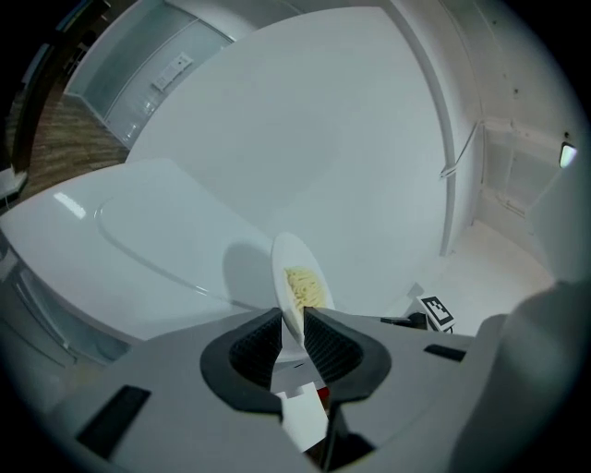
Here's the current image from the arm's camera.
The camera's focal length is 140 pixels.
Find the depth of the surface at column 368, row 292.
976 millimeters

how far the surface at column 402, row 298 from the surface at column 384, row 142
1784 millimeters

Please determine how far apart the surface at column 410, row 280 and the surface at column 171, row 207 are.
1830 millimeters

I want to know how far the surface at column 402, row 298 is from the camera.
1407 millimeters

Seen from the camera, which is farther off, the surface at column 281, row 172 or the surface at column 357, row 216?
the surface at column 357, row 216

